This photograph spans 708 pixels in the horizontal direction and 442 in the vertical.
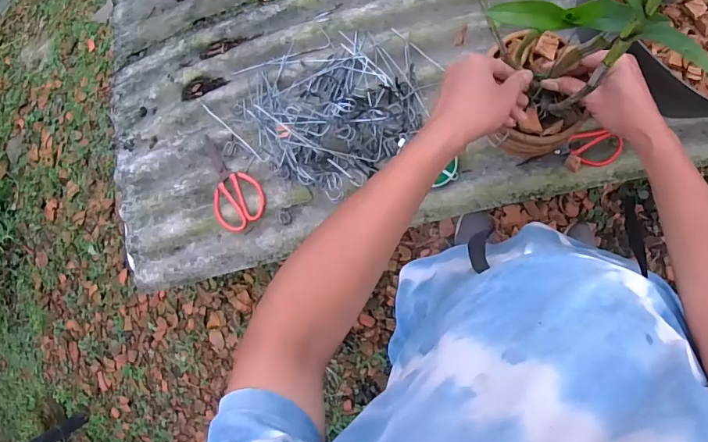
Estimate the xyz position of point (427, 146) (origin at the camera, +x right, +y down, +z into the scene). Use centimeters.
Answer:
(6.3, -6.6, 41.8)

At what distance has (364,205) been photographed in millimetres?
406

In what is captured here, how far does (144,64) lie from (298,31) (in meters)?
0.344

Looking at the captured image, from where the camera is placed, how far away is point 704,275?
0.334 meters

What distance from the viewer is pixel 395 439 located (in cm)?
25.4

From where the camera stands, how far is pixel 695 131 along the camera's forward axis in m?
0.702

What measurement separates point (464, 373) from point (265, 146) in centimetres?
63.8

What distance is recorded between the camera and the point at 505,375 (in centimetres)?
26.9

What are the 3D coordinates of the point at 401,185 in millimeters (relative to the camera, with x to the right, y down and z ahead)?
(40, -30, 406)

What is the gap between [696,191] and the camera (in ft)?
1.173

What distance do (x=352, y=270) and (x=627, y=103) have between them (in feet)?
1.040

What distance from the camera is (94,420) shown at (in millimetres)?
1594

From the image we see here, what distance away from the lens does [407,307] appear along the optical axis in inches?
21.71

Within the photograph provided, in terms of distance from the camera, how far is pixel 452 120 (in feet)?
1.398

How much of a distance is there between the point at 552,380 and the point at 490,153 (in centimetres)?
58.0

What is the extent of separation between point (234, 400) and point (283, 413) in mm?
42

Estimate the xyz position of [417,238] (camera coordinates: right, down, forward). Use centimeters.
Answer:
(18.3, 5.0, 138.2)

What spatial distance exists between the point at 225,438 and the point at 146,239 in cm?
72.6
